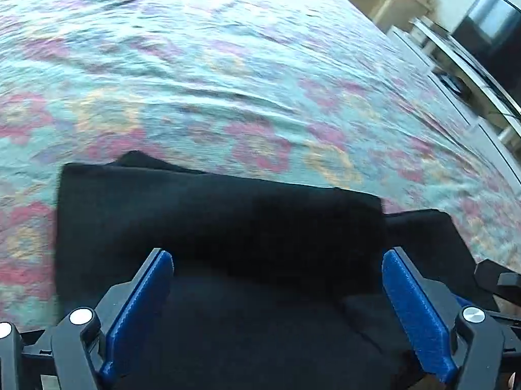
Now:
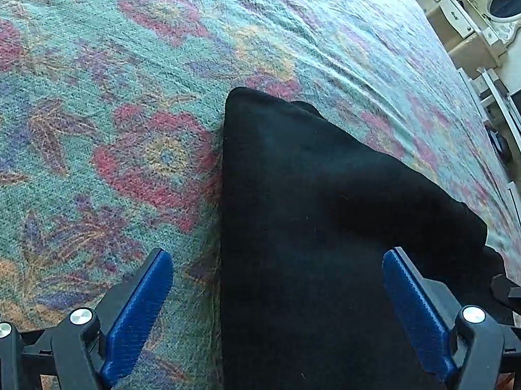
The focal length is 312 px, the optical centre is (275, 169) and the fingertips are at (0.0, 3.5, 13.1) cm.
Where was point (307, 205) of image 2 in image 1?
[127, 254]
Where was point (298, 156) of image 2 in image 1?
[110, 211]
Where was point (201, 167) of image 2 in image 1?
[52, 243]
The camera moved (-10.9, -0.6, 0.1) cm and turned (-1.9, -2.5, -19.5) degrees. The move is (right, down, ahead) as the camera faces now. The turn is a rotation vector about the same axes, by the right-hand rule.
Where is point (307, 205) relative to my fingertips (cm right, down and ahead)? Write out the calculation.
Match in image 1: (127, 254)
Lens distortion: too large to triangulate
Estimated depth ≈ 18.6 cm
Right of the camera = (x - centre x) × depth / focal length = (307 - 275) × 18.6 / 312 = 1.9 cm
Down from the camera = (y - centre y) × depth / focal length = (205 - 169) × 18.6 / 312 = 2.1 cm
From the fingertips = (right, down, depth) - fingertips = (1.9, 2.1, 18.6) - (0.0, 3.5, 13.1) = (1.9, -1.4, 5.5) cm
Is that point where the fingertips would close? no
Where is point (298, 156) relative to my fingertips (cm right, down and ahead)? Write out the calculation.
Match in image 1: (110, 211)
Lens distortion: large, but it has little effect on this depth
Without the rotation = (110, 211) rotated by (1.9, 2.5, 19.5) degrees = (124, 146)
Shift in x = 124 - 298 = -174 px
Pixels from centre = 124 - 275 = -151 px
Depth = (focal length × move right - pixels from centre × move ahead) / shift = (312 × (-10.9) - (-151) × 0.1) / (-174) = (-3400.8 - (-15.1)) / (-174) = -3385.7 / (-174) = 19.5 cm
Right of the camera = (x - centre x) × depth / focal length = (298 - 275) × 19.5 / 312 = 1.4 cm
Down from the camera = (y - centre y) × depth / focal length = (156 - 169) × 19.5 / 312 = -0.8 cm
From the fingertips = (right, down, depth) - fingertips = (1.4, -0.8, 19.5) - (0.0, 3.5, 13.1) = (1.4, -4.3, 6.4) cm
Is that point where the fingertips would close? no
